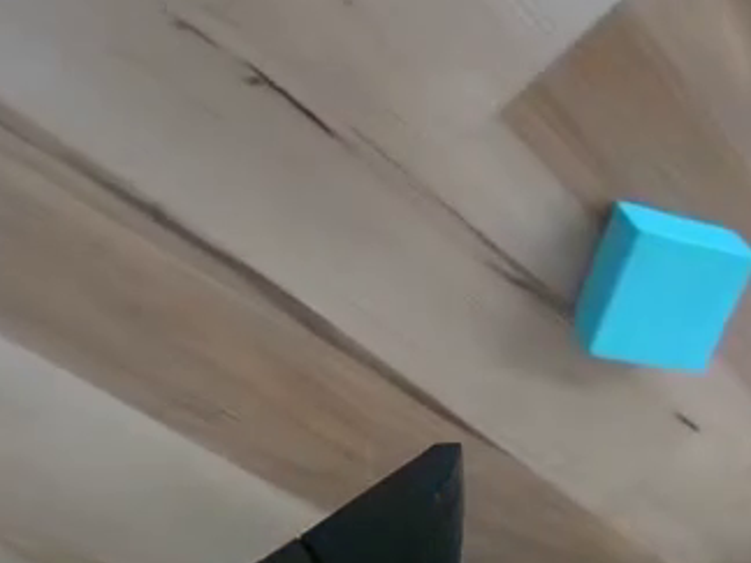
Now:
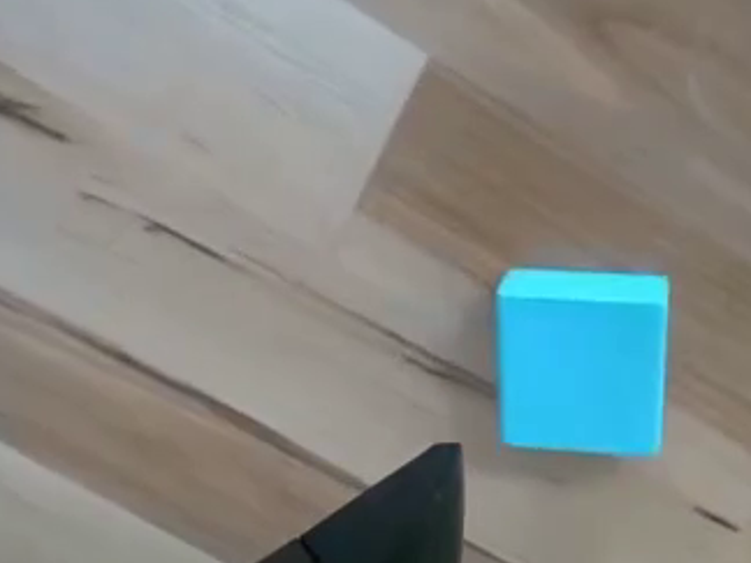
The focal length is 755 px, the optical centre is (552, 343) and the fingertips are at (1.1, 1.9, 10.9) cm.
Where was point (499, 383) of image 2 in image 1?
[605, 301]
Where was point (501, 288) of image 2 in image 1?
[630, 220]
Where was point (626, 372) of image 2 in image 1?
[699, 306]
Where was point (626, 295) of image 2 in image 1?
[727, 246]
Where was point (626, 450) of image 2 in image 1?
[674, 367]
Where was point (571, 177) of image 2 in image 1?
[694, 134]
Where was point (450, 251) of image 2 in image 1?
[569, 172]
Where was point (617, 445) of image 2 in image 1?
[668, 362]
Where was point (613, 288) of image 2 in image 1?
[714, 238]
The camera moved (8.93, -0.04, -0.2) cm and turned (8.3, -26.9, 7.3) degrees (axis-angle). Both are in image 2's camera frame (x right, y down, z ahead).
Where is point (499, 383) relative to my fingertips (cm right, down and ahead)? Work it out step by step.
Match in image 1: (605, 301)
Lens distortion: small
Corrected for the turn = (605, 301) rotated by (-8.3, 26.9, -7.3) degrees = (1005, 382)
Disparity in x = 1005 - 499 = 506 px
Pixels from centre = 1005 - 552 = 453 px
Depth = (focal length * move right - pixels from centre * move ahead) / disparity = (755 * 8.93 - 453 * (-0.2)) / 506 = (6742.15 - (-90.6)) / 506 = 6832.75 / 506 = 13.5 cm
Right of the camera = (x - centre x) * depth / focal length = (499 - 552) * 13.5 / 755 = -0.9 cm
Down from the camera = (y - centre y) * depth / focal length = (383 - 343) * 13.5 / 755 = 0.7 cm
From the fingertips = (right, down, depth) - fingertips = (-0.9, 0.7, 13.5) - (1.1, 1.9, 10.9) = (-2.0, -1.2, 2.6) cm
Would closing now pinch that exact spot? no
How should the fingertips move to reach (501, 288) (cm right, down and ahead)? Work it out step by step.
Match in image 1: (630, 220)
Lens distortion: small
Corrected for the turn = (630, 220) rotated by (-8.3, 26.9, -7.3) degrees = (1020, 285)
Disparity in x = 1020 - 501 = 519 px
Pixels from centre = 1020 - 552 = 468 px
Depth = (focal length * move right - pixels from centre * move ahead) / disparity = (755 * 8.93 - 468 * (-0.2)) / 519 = (6742.15 - (-93.6)) / 519 = 6835.75 / 519 = 13.2 cm
Right of the camera = (x - centre x) * depth / focal length = (501 - 552) * 13.2 / 755 = -0.9 cm
Down from the camera = (y - centre y) * depth / focal length = (288 - 343) * 13.2 / 755 = -1.0 cm
From the fingertips = (right, down, depth) - fingertips = (-0.9, -1.0, 13.2) - (1.1, 1.9, 10.9) = (-2.0, -2.9, 2.3) cm
Would closing now pinch that exact spot? no
